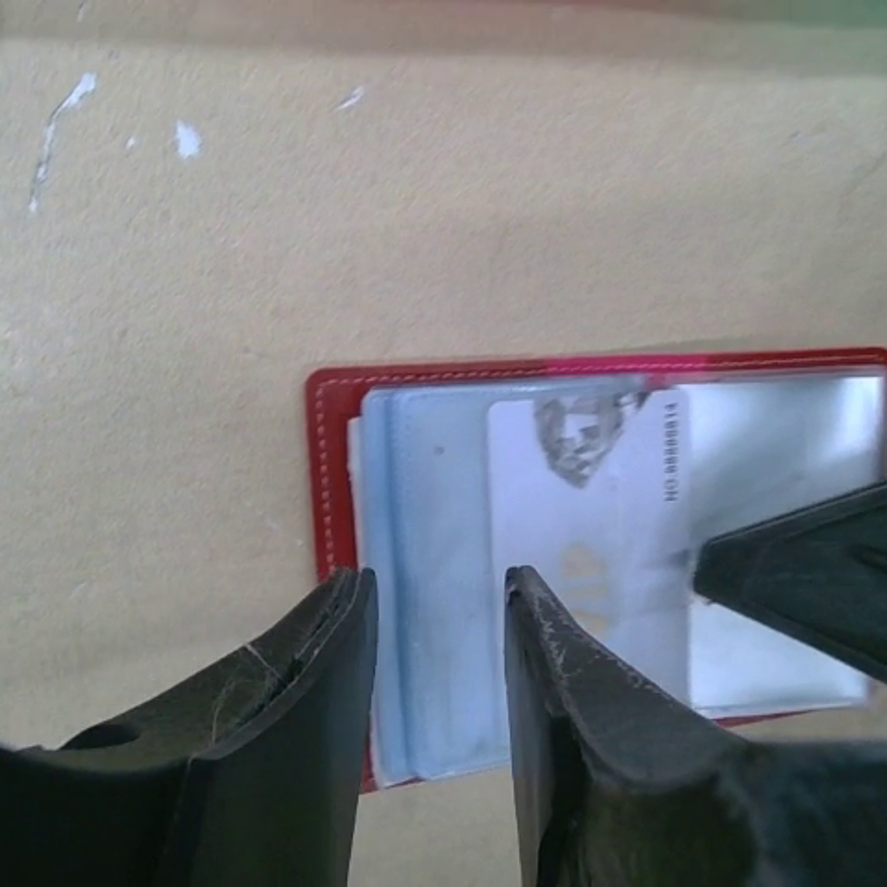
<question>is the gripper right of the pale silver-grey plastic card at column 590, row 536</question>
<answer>no</answer>
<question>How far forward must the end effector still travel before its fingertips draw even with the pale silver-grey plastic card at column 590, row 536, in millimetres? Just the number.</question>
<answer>39</answer>
